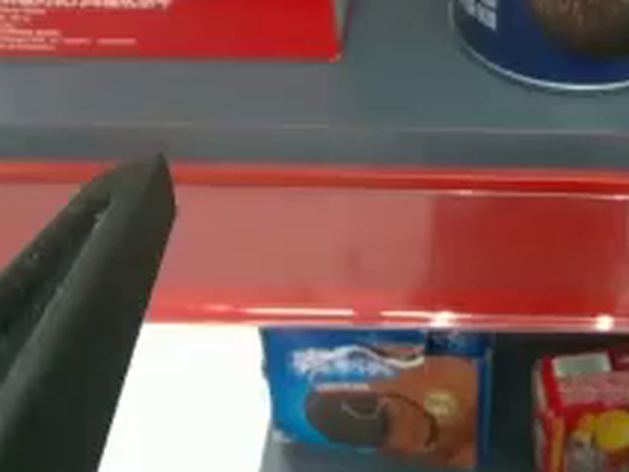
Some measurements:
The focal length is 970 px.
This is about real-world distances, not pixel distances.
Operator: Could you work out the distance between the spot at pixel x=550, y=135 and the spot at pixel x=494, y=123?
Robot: Around 1.4 cm.
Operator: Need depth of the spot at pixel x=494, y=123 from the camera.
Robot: 22.5 cm, roughly.
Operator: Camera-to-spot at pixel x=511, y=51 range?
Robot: Looks like 23.0 cm.
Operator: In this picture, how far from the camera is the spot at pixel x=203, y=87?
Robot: Approximately 24.5 cm.
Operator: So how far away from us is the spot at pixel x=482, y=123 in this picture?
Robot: About 22.6 cm from the camera.
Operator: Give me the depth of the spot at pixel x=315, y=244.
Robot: It's about 23.8 cm away.
